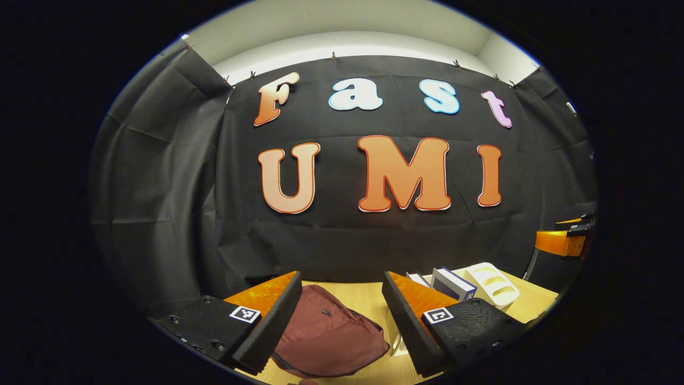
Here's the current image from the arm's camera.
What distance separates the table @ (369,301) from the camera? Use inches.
Around 20 inches.
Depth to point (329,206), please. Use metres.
I'd say 0.63 metres.
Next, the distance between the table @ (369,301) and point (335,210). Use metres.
Estimated: 0.41 metres.
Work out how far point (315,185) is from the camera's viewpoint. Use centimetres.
The camera is 63 centimetres from point (315,185).
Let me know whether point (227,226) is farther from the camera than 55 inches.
no
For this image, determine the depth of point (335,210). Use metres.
0.63 metres or so.
